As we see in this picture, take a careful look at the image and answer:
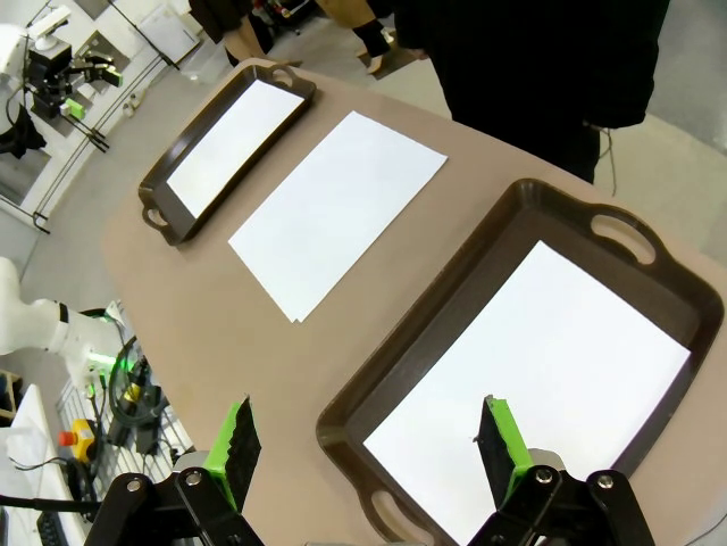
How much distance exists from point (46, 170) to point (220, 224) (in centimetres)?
431.6

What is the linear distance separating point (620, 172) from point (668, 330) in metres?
1.240

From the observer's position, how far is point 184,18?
3230 mm

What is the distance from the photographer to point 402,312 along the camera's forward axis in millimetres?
475

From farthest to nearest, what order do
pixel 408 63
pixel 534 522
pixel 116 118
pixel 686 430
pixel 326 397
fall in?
pixel 116 118 > pixel 408 63 > pixel 326 397 > pixel 686 430 > pixel 534 522

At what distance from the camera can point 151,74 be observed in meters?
3.526

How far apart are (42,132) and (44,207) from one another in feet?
2.869

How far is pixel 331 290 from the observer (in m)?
0.526

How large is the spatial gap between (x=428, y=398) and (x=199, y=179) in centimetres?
61.2

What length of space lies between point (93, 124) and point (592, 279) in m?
4.676

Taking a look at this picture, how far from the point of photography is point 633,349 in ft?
1.139

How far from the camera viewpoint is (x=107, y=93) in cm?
334.9

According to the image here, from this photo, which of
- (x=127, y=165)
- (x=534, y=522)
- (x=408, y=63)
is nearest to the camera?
(x=534, y=522)

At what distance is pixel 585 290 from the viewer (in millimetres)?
391

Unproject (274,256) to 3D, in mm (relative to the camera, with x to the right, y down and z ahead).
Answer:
(-134, -43, 590)

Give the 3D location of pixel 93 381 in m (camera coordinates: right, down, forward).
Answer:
(-0.651, 0.228, 0.814)

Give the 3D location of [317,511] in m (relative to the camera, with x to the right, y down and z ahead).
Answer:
(-0.055, 0.256, 0.418)

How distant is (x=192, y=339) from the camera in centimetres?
59.7

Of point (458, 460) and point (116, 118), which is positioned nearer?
point (458, 460)

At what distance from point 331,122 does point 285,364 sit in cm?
40.6

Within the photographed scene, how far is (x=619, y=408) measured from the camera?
1.092 feet

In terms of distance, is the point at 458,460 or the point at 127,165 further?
the point at 127,165

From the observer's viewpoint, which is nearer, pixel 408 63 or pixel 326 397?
pixel 326 397
